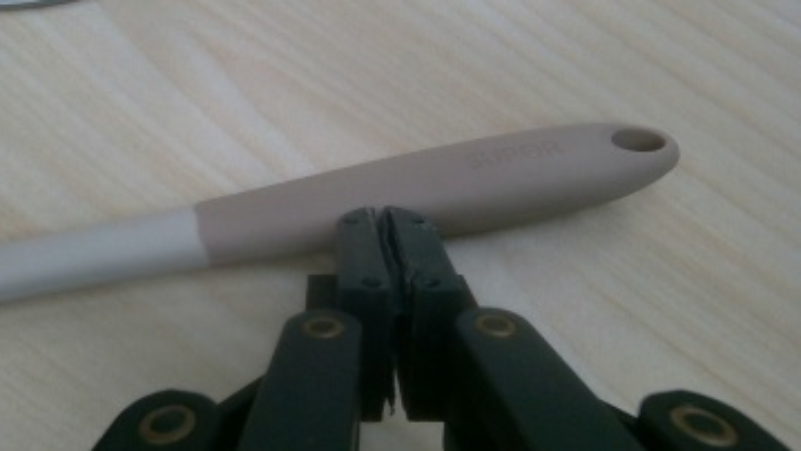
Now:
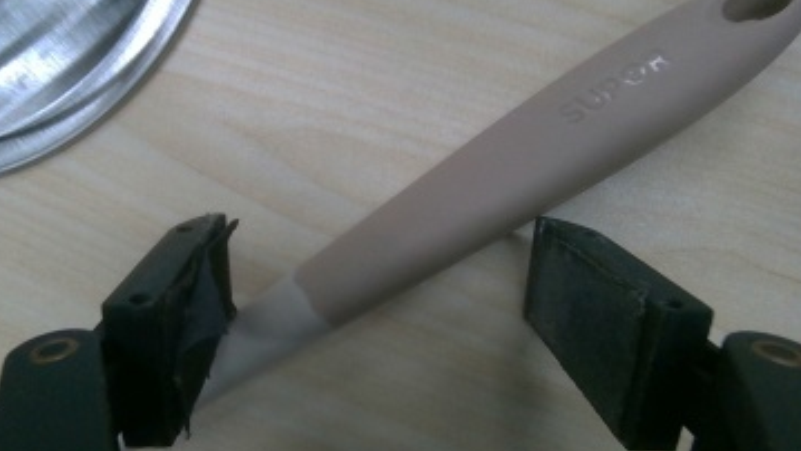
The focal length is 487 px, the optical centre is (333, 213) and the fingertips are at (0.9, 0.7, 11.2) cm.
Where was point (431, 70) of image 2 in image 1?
[380, 51]
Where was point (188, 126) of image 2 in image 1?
[162, 26]
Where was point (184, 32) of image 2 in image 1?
out of view
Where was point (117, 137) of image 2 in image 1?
[93, 14]
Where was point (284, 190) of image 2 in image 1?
[224, 105]
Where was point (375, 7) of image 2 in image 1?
out of view
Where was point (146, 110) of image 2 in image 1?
[127, 1]
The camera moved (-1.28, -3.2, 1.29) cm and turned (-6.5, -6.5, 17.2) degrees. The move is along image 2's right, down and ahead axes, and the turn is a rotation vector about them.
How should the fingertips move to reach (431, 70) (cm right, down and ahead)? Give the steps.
In image 1: (380, 51)
Lens distortion: small
Corrected for the turn = (380, 51) rotated by (6.5, 6.5, -17.2) degrees = (377, -30)
Disparity in y = -30 − 70 = -100 px
Pixels from centre = -30 − 213 = -243 px
Depth = (focal length × move down − pixels from centre × move ahead) ÷ disparity = (487 × (-3.2) − (-243) × 1.29) ÷ (-100) = (-1558.4 − (-313.47)) ÷ (-100) = -1244.93 ÷ (-100) = 12.4 cm
Right of the camera = (x − centre x) × depth ÷ focal length = (431 − 333) × 12.4 ÷ 487 = 2.5 cm
Down from the camera = (y − centre y) × depth ÷ focal length = (70 − 213) × 12.4 ÷ 487 = -3.6 cm
Offset = (right, down, depth) − fingertips = (2.5, -3.6, 12.4) − (0.9, 0.7, 11.2) = (1.6, -4.3, 1.2) cm
Between the fingers? no
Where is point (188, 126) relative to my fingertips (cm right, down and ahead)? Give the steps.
In image 1: (162, 26)
Lens distortion: small
Corrected for the turn = (162, 26) rotated by (6.5, 6.5, -17.2) degrees = (160, 22)
Disparity in y = 22 − 126 = -104 px
Pixels from centre = 22 − 213 = -191 px
Depth = (focal length × move down − pixels from centre × move ahead) ÷ disparity = (487 × (-3.2) − (-191) × 1.29) ÷ (-104) = (-1558.4 − (-246.39)) ÷ (-104) = -1312.01 ÷ (-104) = 12.6 cm
Right of the camera = (x − centre x) × depth ÷ focal length = (188 − 333) × 12.6 ÷ 487 = -3.8 cm
Down from the camera = (y − centre y) × depth ÷ focal length = (126 − 213) × 12.6 ÷ 487 = -2.3 cm
Offset = (right, down, depth) − fingertips = (-3.8, -2.3, 12.6) − (0.9, 0.7, 11.2) = (-4.7, -3.0, 1.4) cm
Between the fingers? no
